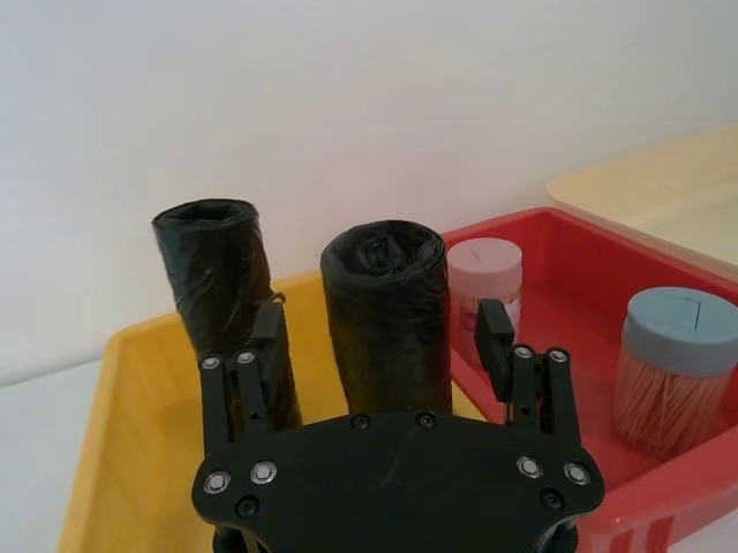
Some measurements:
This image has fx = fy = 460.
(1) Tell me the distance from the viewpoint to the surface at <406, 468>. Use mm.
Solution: 109 mm.
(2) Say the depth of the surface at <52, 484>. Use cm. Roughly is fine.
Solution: 32 cm.
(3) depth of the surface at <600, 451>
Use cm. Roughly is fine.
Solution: 29 cm.
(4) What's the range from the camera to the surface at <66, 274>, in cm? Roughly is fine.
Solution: 39 cm.
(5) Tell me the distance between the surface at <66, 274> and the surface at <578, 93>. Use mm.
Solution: 552 mm.
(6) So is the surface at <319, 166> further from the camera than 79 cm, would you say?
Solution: No.
